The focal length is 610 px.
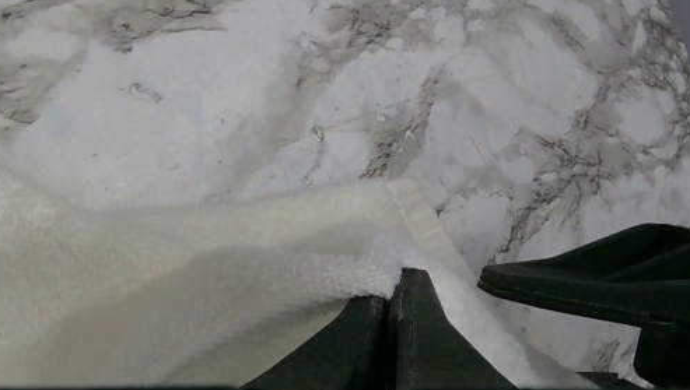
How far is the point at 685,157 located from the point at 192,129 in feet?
1.490

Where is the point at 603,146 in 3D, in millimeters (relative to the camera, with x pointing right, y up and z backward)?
(196, 37, -439)

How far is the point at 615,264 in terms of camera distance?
7.89 inches

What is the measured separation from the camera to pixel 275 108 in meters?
0.281

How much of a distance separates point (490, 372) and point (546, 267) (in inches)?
4.74

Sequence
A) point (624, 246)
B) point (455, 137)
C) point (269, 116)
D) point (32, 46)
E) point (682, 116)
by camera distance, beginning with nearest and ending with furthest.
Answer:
point (624, 246)
point (32, 46)
point (269, 116)
point (455, 137)
point (682, 116)

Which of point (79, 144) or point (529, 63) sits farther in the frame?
point (529, 63)

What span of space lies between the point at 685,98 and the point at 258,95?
0.451 metres

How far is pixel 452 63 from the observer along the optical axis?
0.357 meters

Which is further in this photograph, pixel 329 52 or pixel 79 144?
pixel 329 52

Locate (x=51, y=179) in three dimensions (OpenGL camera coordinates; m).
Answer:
(-0.100, 0.005, -0.223)

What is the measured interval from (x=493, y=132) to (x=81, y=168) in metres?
0.232

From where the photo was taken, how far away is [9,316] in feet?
0.656

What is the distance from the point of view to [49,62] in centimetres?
23.1

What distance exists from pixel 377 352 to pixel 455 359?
0.016 meters

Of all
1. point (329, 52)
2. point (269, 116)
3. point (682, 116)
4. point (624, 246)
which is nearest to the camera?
point (624, 246)

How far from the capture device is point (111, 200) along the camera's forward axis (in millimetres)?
233

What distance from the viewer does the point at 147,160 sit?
244 mm

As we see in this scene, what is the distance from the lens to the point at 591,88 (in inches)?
17.51

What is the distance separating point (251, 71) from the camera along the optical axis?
0.278m

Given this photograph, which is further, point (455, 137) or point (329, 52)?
point (455, 137)

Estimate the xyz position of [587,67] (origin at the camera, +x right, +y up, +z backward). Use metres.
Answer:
(0.186, 0.098, -0.447)

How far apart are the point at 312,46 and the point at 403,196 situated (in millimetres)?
86
